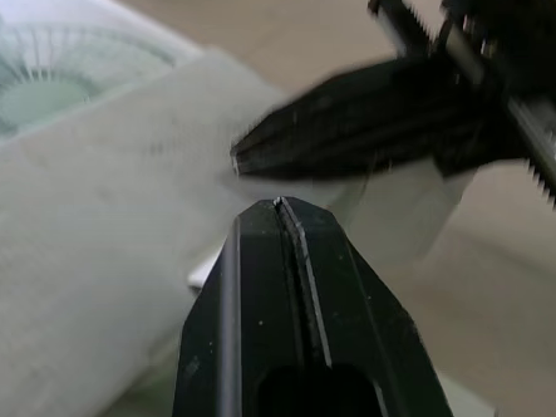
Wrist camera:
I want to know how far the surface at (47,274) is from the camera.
12.5 centimeters.

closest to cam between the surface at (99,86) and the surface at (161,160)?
The surface at (161,160).

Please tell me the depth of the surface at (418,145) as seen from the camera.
15.2 centimeters.

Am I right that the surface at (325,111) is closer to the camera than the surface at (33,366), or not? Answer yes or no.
No.

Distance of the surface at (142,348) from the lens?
11.7 centimeters.

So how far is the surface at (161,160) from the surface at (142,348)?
7.0 centimeters.

